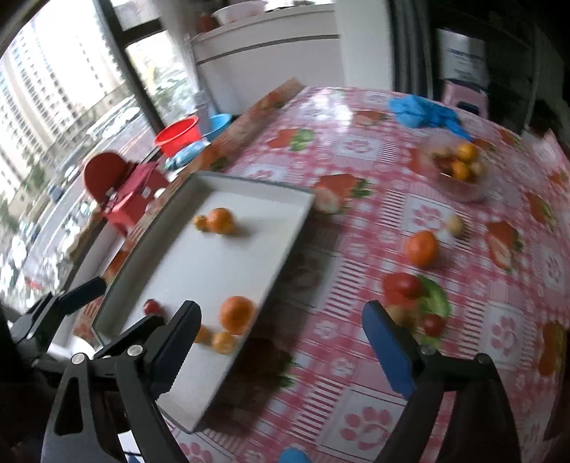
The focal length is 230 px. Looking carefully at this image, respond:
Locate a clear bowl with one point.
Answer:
(464, 189)

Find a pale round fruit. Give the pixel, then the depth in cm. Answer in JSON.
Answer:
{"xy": [455, 224], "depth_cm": 20.7}

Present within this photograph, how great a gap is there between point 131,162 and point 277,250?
129.5 centimetres

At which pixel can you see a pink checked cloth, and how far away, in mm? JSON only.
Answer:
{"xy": [363, 418], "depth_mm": 138}

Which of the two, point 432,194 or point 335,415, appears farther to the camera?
point 432,194

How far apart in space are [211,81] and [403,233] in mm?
1850

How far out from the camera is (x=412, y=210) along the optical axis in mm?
255

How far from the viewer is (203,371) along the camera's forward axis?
187 millimetres

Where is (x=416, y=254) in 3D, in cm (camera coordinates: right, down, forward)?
(13.1, 2.1, 19.7)

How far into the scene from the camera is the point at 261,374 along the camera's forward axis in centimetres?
18.1

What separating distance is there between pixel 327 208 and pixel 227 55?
1618 millimetres

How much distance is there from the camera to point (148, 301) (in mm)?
223

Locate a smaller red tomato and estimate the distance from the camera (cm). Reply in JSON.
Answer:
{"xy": [433, 324], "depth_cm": 15.8}

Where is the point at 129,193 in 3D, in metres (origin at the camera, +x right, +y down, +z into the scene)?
(-0.788, -0.206, 0.934)

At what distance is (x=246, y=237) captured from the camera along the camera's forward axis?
0.277 m

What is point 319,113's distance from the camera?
45.2cm

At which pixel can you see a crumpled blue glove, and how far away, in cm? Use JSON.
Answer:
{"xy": [424, 114], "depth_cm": 35.4}

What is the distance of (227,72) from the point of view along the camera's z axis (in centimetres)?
134.0

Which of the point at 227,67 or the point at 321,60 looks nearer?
the point at 321,60

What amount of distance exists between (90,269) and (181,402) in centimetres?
147.2

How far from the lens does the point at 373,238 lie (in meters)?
0.245
